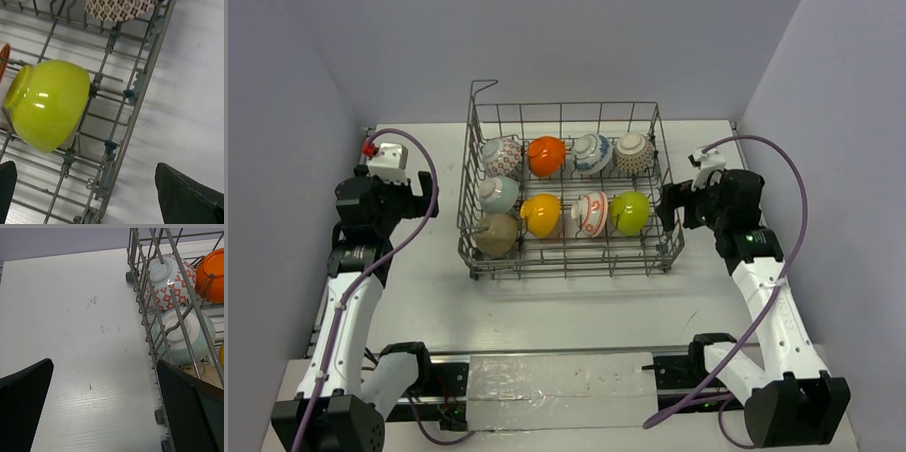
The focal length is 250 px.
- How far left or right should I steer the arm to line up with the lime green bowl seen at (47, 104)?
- 4.0 cm to the left
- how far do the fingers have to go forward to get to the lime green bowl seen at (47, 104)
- around 9.9 cm
